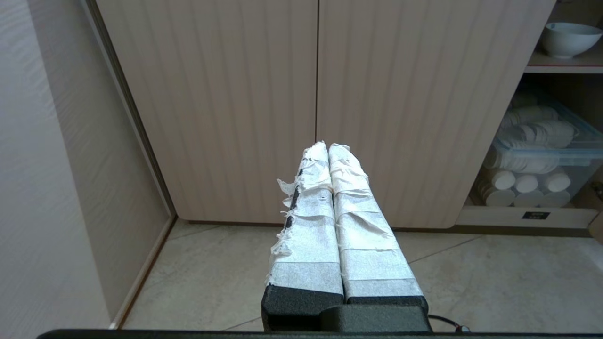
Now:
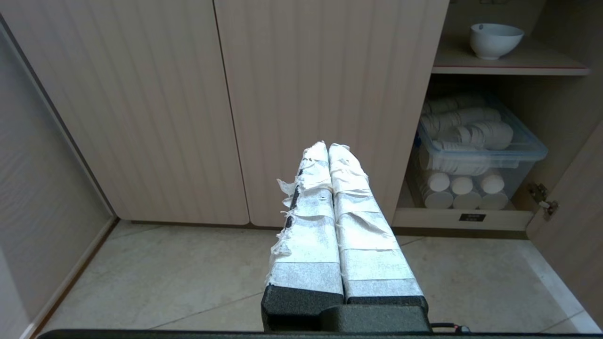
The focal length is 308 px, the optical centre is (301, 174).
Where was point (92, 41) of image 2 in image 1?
[188, 41]
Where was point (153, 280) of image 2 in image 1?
[222, 280]
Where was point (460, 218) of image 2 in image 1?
[524, 216]
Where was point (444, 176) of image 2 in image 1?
[510, 174]
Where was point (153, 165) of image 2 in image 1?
[225, 165]
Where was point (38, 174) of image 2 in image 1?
[117, 174]
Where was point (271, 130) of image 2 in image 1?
[352, 129]
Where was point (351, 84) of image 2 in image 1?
[441, 83]
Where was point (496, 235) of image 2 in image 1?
[555, 233]
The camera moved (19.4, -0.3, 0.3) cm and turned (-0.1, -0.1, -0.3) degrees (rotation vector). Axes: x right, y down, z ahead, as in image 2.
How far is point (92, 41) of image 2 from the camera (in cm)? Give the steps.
In image 1: (188, 41)
Lens distortion: small
Without the rotation = (188, 41) rotated by (0.1, 0.1, 0.3) degrees = (189, 40)
Parallax in x = 189 - 92 = 97 px
Pixels from centre = 189 - 301 = -112 px
Depth = (focal length * move right - pixels from centre * move ahead) / parallax = (308 * 19.4 - (-112) * 0.3) / 97 = (5975.2 - (-33.6)) / 97 = 6008.8 / 97 = 61.9 cm
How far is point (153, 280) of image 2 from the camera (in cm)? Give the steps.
In image 1: (222, 280)
Lens distortion: small
Without the rotation = (222, 280) rotated by (0.1, 0.1, 0.3) degrees = (222, 279)
Parallax in x = 222 - 153 = 69 px
Pixels from centre = 222 - 301 = -79 px
Depth = (focal length * move right - pixels from centre * move ahead) / parallax = (308 * 19.4 - (-79) * 0.3) / 69 = (5975.2 - (-23.7)) / 69 = 5998.9 / 69 = 86.9 cm
